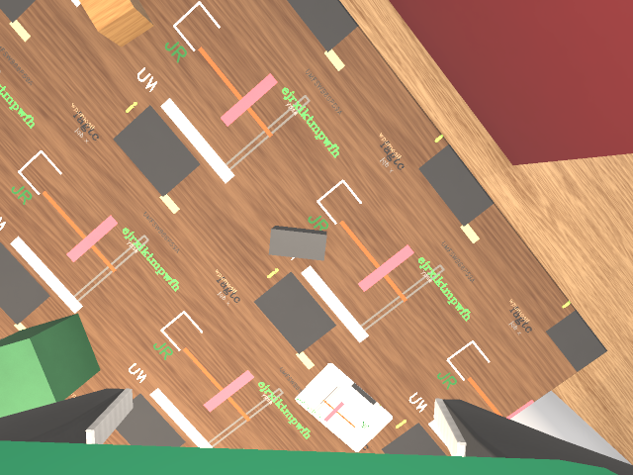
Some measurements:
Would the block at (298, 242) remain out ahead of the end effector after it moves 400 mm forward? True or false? false
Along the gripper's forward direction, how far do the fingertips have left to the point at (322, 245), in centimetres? 22.5
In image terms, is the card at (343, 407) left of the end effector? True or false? false
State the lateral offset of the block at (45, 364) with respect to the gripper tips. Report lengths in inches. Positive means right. -8.8
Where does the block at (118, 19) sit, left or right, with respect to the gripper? left
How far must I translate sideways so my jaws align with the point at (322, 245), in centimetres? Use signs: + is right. 1.1
